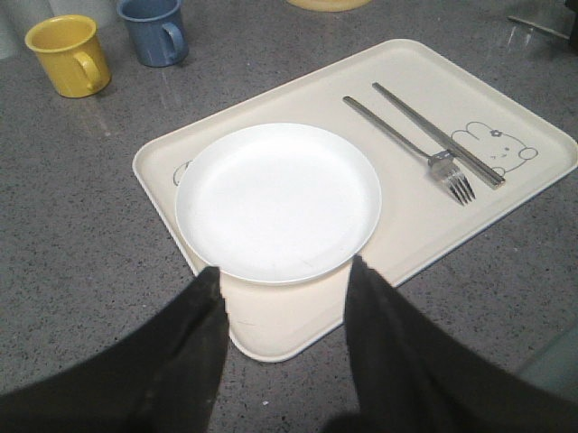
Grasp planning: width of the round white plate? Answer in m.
0.181
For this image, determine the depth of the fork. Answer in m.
0.409
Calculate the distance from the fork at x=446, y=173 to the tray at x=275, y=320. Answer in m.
0.206
